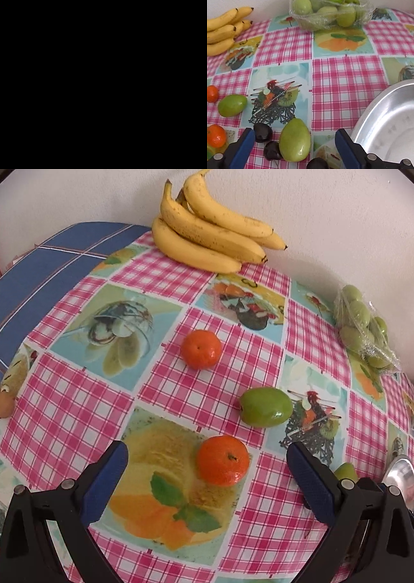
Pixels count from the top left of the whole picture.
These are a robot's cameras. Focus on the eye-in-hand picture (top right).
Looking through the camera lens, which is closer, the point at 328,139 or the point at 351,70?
the point at 328,139

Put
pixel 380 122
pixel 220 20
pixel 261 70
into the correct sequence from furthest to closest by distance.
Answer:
pixel 220 20 > pixel 261 70 > pixel 380 122

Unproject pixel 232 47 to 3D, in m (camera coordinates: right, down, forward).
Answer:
(-0.227, -0.114, 0.332)

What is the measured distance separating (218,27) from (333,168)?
1.386 feet

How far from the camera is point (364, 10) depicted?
22.9 cm

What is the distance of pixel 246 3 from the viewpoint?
12.65 inches

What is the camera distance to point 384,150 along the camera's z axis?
5.57 inches

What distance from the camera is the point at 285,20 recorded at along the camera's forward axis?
0.342 m

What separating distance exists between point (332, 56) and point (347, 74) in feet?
0.149

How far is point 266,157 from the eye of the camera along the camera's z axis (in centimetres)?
14.9

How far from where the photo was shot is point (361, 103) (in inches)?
7.20

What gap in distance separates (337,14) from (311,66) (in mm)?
119

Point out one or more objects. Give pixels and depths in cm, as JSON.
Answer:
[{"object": "metal bowl", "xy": [388, 106], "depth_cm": 15.7}, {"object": "cherries", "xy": [273, 150], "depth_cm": 15.0}, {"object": "tabletop", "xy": [345, 71], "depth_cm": 21.5}]

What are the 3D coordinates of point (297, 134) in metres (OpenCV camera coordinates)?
(-0.014, 0.056, 0.143)

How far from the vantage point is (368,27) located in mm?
270

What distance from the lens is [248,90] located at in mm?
231

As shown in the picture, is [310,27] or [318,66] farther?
[310,27]

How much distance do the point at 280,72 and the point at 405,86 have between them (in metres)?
0.208
